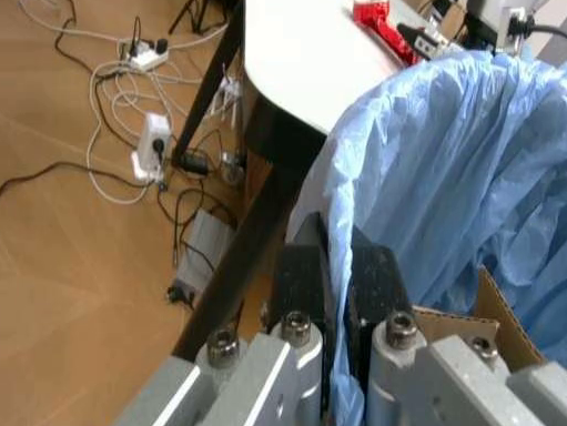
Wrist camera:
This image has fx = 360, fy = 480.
Depth to pixel (67,79), please.
~50 in

Pixel (78,94) — depth?
~49 in

distance camera pixel (536,325)
~8 in

What is the distance between the camera and pixel (265,145)?
~12 in

